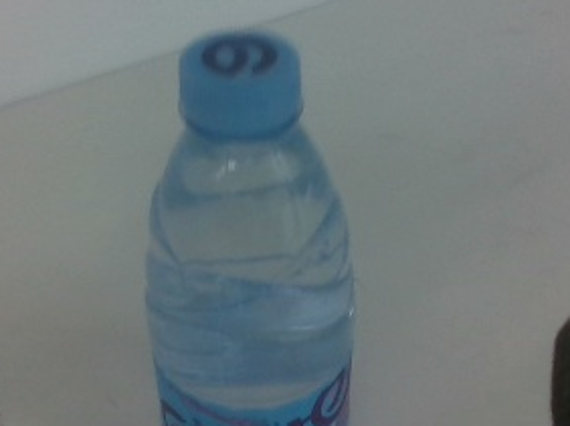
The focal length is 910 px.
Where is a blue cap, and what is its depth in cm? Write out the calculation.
Location: (239, 67)
Edge pixels: (180, 83), (300, 83)
Size in the image = 300 - 180 = 120 px
Actual size ~ 2.8 cm
Depth = focal length * actual size / size in the image = 910 * 2.8 / 120 = 21.2 cm
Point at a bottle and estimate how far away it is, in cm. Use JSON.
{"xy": [247, 384], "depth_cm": 24.9}
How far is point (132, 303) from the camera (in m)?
0.39
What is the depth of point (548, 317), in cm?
37.6
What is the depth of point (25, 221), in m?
0.44
